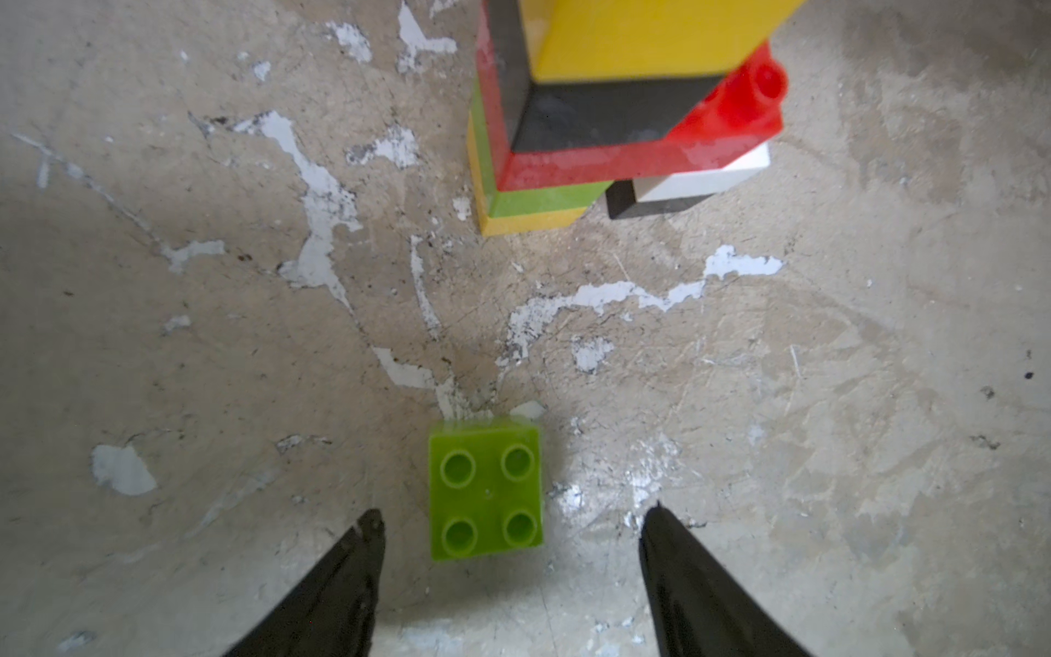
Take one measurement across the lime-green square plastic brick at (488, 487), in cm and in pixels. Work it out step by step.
Real span ≈ 3.1 cm
Edges: (429, 489), (540, 486)
Apparent span = √((540 - 429)² + (489 - 486)²) = 111 px
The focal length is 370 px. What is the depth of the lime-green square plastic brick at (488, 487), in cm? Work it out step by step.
Distance = focal length · real span / apparent span = 370 · 3.1 / 111 = 10.3 cm
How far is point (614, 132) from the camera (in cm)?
6.7
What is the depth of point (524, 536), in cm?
10.1
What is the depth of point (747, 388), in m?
0.144
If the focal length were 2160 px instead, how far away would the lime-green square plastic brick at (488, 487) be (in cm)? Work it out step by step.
Distance = focal length · real span / apparent span = 2160 · 3.1 / 111 = 60.3 cm
